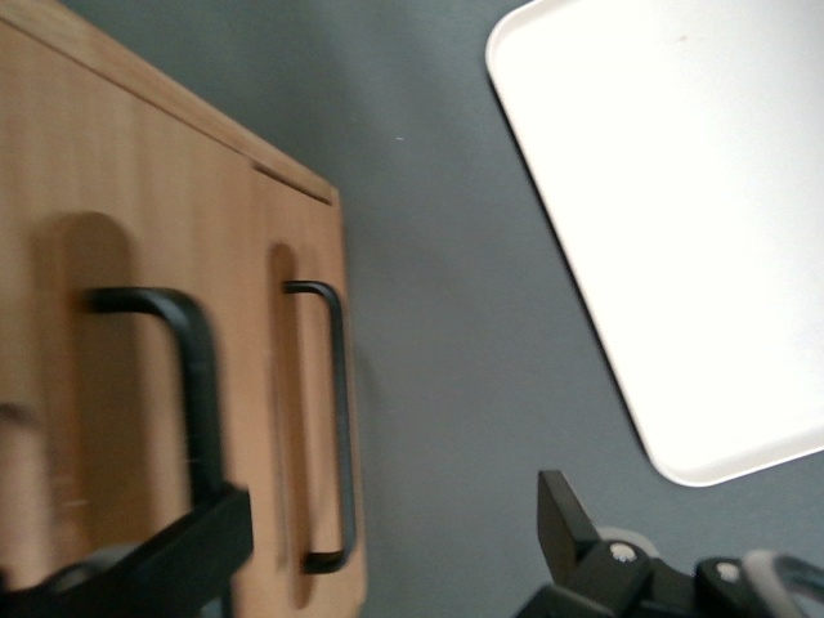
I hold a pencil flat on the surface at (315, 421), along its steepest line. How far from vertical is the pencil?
1°
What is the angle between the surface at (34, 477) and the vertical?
34°
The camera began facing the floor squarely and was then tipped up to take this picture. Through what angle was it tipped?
11°
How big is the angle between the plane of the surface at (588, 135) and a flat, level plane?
1°
